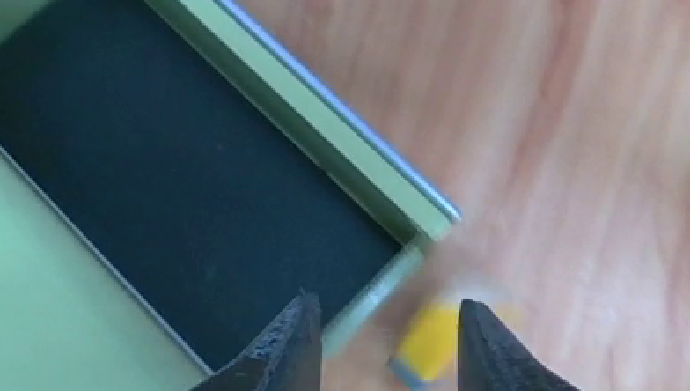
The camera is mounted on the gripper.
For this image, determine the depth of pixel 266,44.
The camera is 34 cm from pixel 266,44.
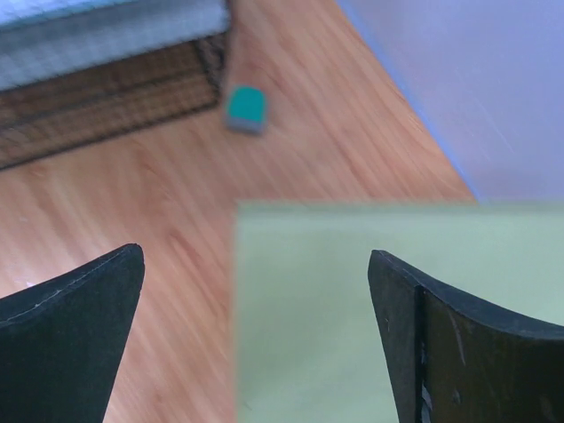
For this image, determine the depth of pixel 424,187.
The camera is 48 cm from pixel 424,187.
